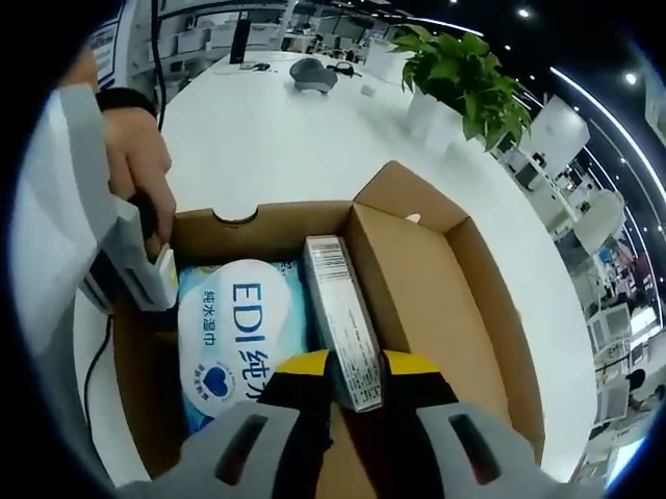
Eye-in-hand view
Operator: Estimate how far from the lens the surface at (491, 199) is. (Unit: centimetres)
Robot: about 46 cm
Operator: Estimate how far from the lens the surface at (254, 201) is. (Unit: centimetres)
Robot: about 23 cm
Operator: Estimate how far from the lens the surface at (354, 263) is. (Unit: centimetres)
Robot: about 14 cm
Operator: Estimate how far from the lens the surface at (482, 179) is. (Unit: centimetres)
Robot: about 51 cm
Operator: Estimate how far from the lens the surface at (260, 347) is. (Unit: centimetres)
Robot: about 10 cm
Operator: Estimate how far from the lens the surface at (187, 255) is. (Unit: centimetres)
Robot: about 12 cm
